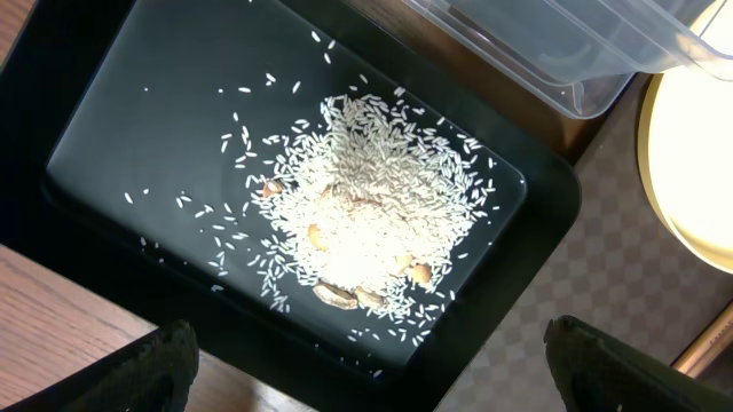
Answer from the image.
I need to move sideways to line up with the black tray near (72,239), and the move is 0.163 meters left.
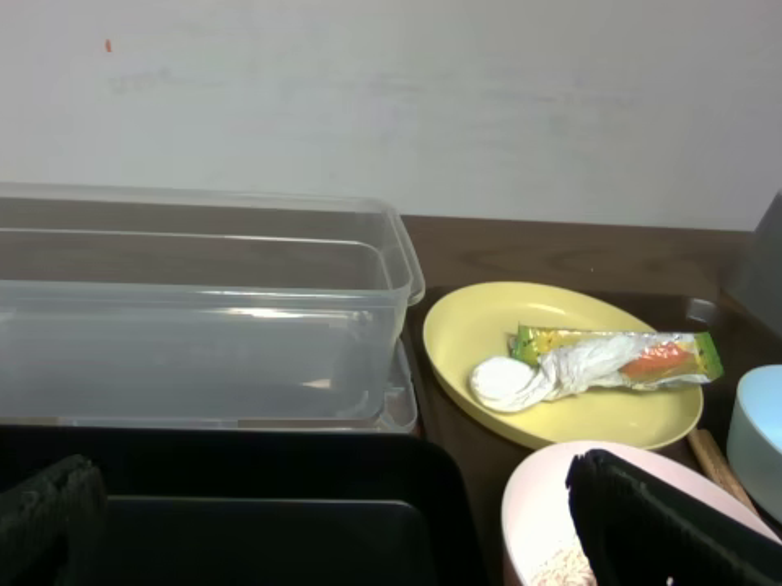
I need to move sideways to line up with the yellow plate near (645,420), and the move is 0.202 meters right.
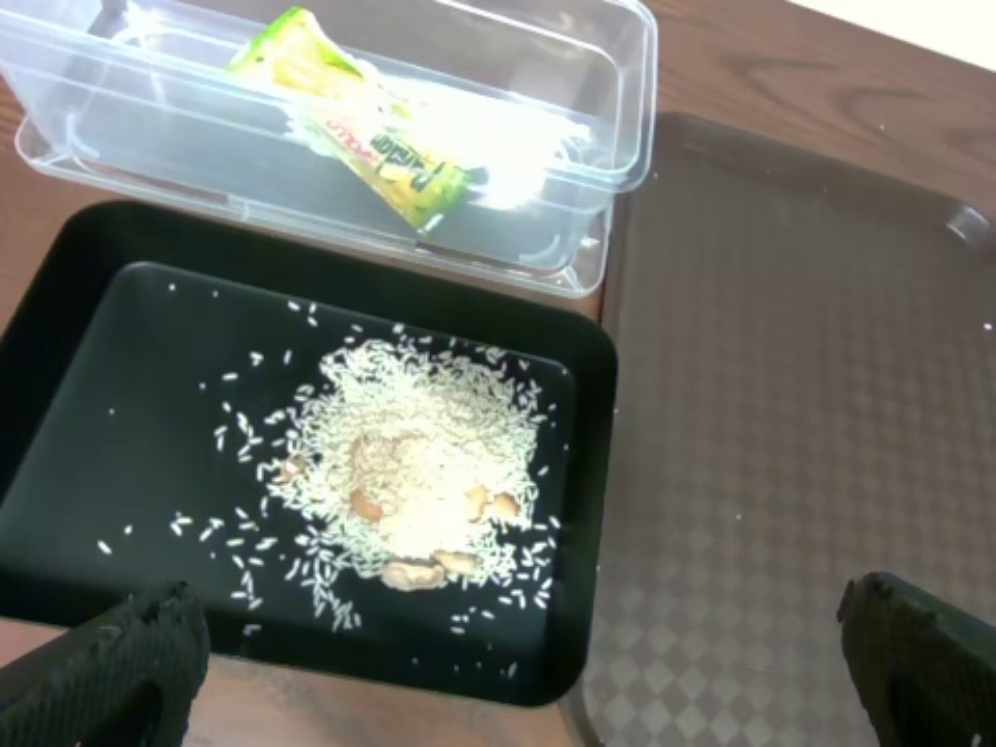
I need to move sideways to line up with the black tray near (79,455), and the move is 0.200 meters left.
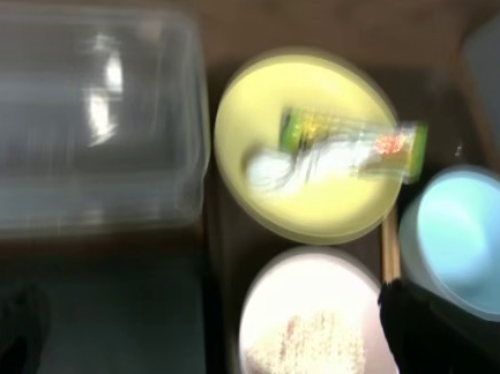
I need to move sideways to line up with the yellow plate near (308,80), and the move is 0.098 meters right.
